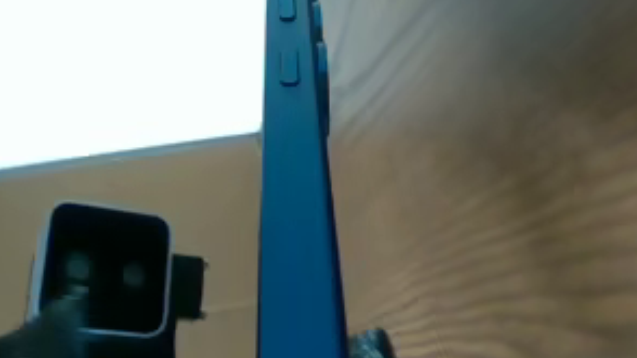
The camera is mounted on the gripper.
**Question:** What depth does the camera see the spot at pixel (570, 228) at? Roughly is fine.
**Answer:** 322 mm

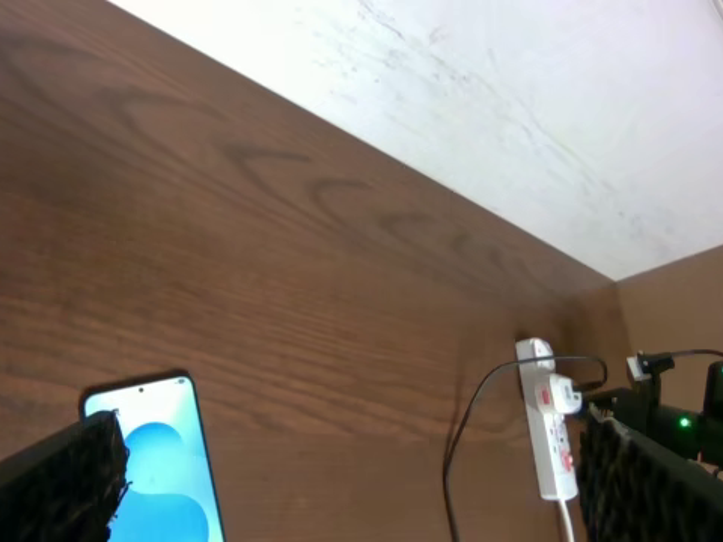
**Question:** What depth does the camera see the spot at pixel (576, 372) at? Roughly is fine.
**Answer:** 787 mm

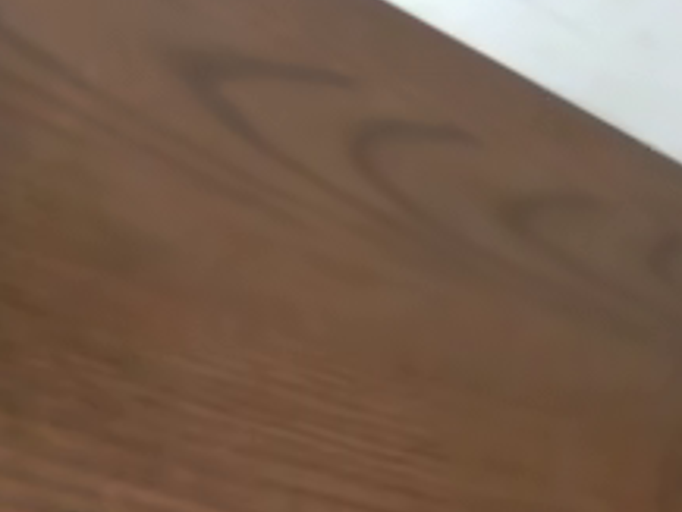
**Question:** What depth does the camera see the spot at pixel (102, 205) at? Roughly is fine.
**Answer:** 426 mm

